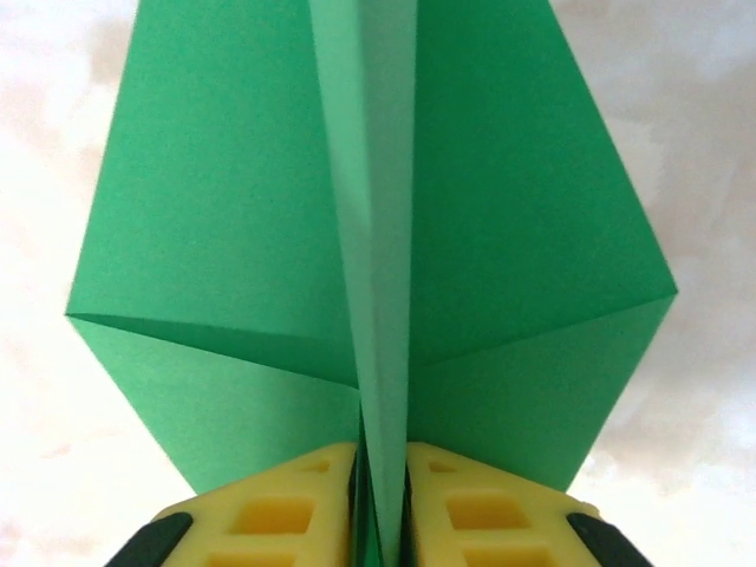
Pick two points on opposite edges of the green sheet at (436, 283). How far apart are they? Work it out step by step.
Real size ~ 10.7 cm
Edges: (73, 283), (673, 283)
Apparent size = 673 - 73 = 600 px
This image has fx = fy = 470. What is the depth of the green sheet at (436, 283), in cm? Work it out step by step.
Depth = focal length * real size / apparent size = 470 * 10.7 / 600 = 8.4 cm
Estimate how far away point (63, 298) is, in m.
0.11
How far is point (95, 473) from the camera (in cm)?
11.3
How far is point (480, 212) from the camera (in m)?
0.08
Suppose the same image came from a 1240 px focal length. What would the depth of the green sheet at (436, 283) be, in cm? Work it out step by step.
Depth = focal length * real size / apparent size = 1240 * 10.7 / 600 = 22.1 cm
